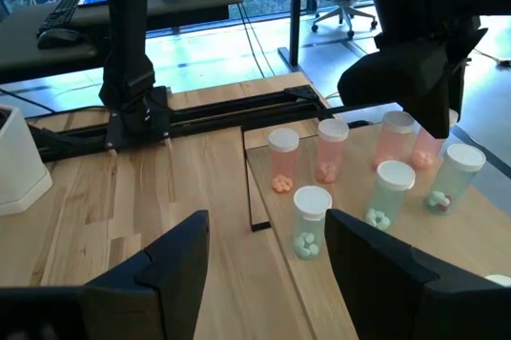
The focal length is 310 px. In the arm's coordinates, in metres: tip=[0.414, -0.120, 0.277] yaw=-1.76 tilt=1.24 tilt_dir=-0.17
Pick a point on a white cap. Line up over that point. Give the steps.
White cap: pixel (311, 196)
Spot straight below the gripper: below the picture
Error right in the picture: about 0.034 m
Error up in the picture: about 0.081 m
Picture right, in the arm's axes = (cos(yaw), sin(yaw)) = (cos(-1.76), sin(-1.76)) = (-0.188, -0.982)
Picture up, in the arm's axes = (-sin(yaw), cos(yaw)) = (0.982, -0.188)
Move = error right * picture right + error up * picture up = 0.034 * (-0.188, -0.982) + 0.081 * (0.982, -0.188) = (0.073, -0.049) m
Goal = tip + move = (0.414, -0.120) + (0.073, -0.049) = (0.487, -0.169) m
Length of the move = sqrt(0.073^2 + (-0.049)^2) = 0.088 m
Lined up already (within 0.02 m)? 0.088 >= 0.02, so no
